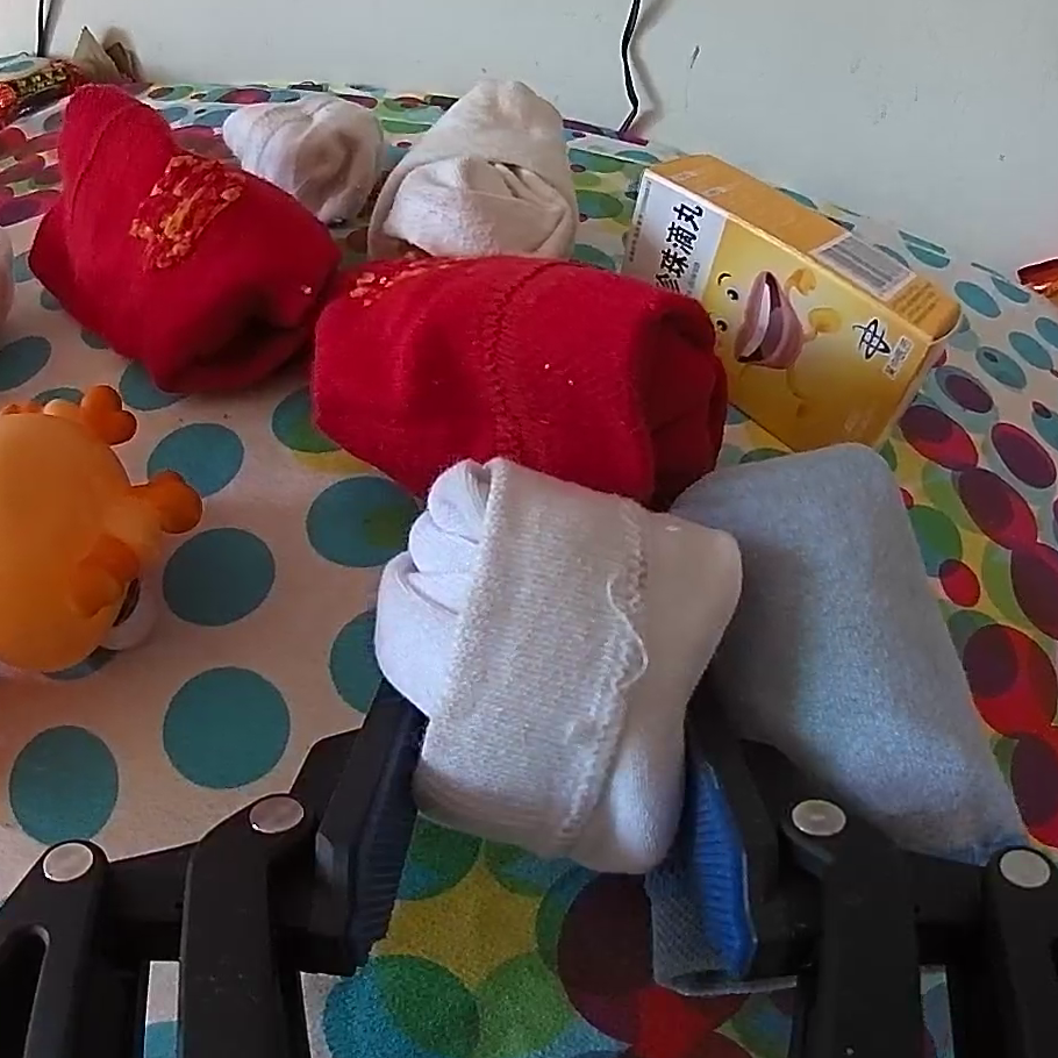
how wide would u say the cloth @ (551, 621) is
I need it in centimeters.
5 centimetres

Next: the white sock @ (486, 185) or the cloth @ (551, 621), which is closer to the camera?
the cloth

